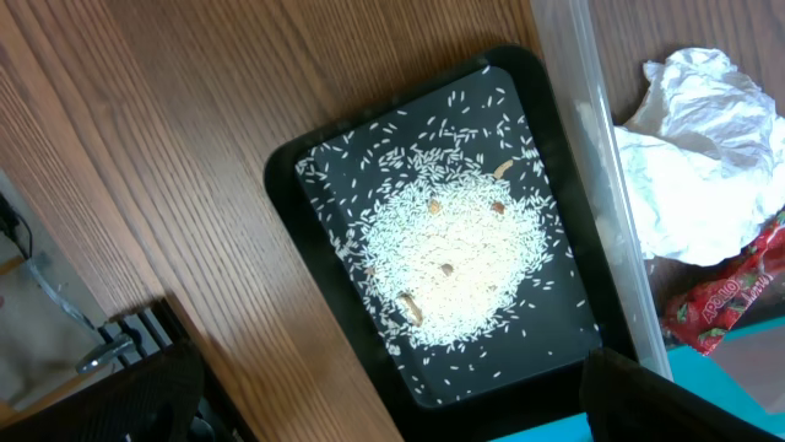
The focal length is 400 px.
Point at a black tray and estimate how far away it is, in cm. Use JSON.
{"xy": [519, 404], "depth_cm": 33.2}
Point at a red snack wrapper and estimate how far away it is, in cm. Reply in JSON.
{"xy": [704, 312], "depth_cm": 27.0}
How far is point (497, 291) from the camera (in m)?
0.315
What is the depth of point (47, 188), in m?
0.313
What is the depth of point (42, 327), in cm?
130.9
